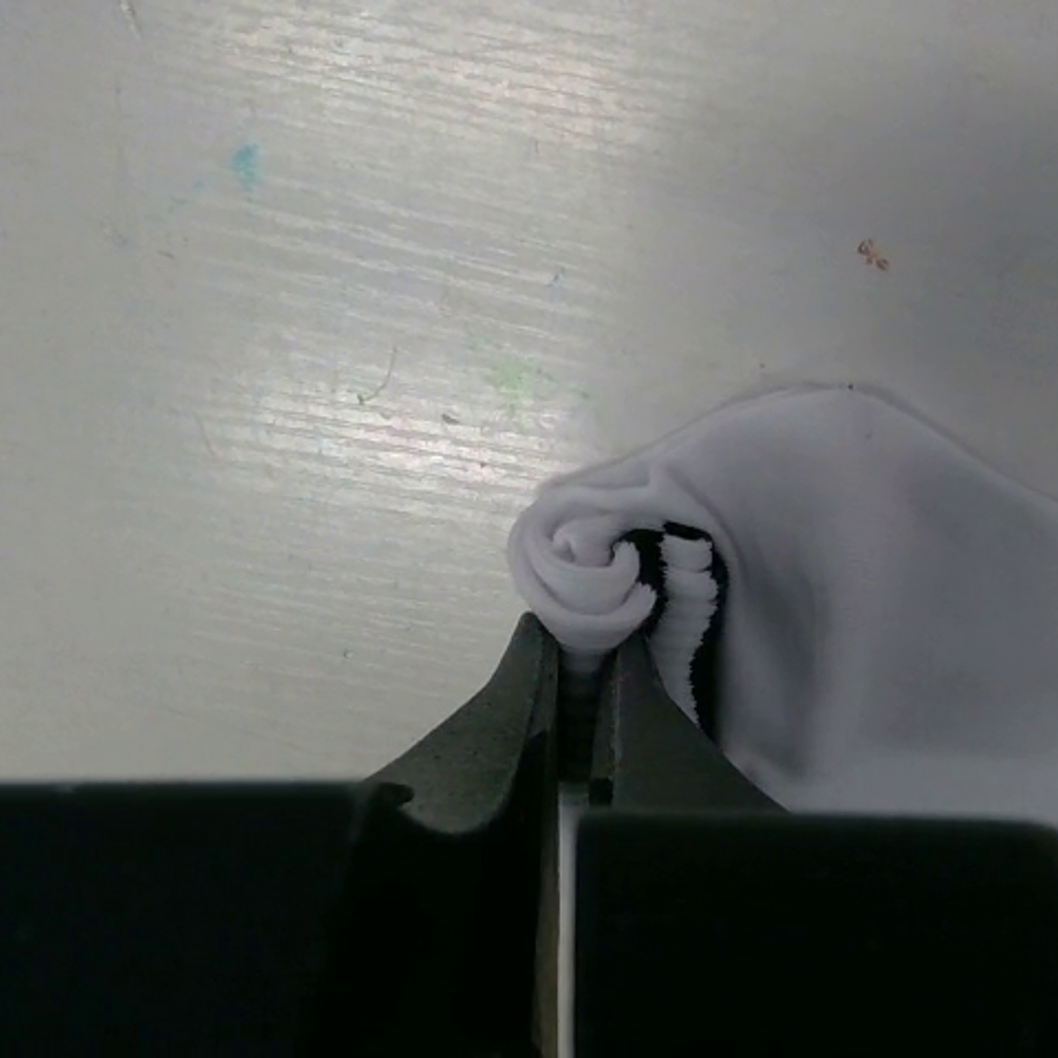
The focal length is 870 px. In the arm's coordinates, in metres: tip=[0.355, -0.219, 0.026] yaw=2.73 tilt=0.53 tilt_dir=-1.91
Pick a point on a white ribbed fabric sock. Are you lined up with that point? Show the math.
White ribbed fabric sock: at (948, 640)
Spot straight below the gripper: (603, 594)
Gap right in the image ≈ 0.066 m
Gap up in the image ≈ -0.006 m
Image right, in the arm's axes = (cos(yaw), sin(yaw)) = (cos(2.73), sin(2.73)) = (-0.916, 0.400)
Image up, in the arm's axes = (-sin(yaw), cos(yaw)) = (-0.400, -0.916)
Move = gap right × image right + gap up × image up = 0.066 × (-0.916, 0.400) + (-0.006) × (-0.400, -0.916) = (-0.058, 0.032) m
Target = tip + move = (0.355, -0.219) + (-0.058, 0.032) = (0.297, -0.187) m
Length of the move = √((-0.058)² + 0.032²) = 0.066 m
Lined up (within 0.02 m)? 0.066 ≥ 0.02, so no
